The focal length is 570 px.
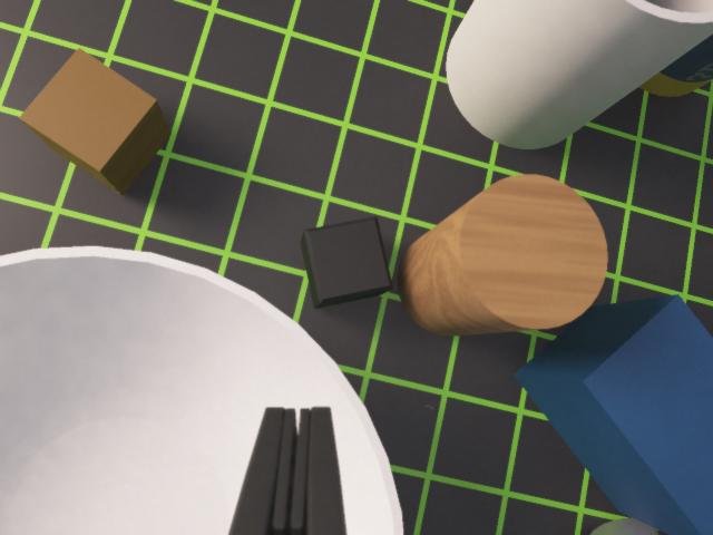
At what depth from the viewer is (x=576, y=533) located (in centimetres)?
23.7

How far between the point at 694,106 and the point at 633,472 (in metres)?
0.179

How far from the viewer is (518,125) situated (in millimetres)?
237

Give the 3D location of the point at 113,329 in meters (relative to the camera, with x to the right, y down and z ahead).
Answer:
(-0.086, 0.022, 0.201)

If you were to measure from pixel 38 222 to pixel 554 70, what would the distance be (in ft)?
0.655

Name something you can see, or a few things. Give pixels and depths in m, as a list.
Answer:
- block [98, 122]: 0.199 m
- cube [345, 262]: 0.210 m
- cylinder [506, 261]: 0.164 m

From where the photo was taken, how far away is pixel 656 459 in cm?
18.9

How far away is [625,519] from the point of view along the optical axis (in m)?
0.235

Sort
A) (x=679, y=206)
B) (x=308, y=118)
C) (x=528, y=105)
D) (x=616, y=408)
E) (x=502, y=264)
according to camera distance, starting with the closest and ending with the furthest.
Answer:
(x=502, y=264) < (x=616, y=408) < (x=528, y=105) < (x=308, y=118) < (x=679, y=206)

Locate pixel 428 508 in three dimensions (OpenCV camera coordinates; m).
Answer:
(0.029, 0.097, 0.229)

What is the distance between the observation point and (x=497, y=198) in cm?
16.6

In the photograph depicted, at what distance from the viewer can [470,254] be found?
0.533ft

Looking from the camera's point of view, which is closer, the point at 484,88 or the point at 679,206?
the point at 484,88

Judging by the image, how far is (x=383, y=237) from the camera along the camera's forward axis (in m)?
0.243

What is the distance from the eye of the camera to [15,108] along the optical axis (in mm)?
227

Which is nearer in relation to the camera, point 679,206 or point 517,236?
point 517,236

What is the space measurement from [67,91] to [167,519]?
0.517 ft

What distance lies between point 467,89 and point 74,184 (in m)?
0.165
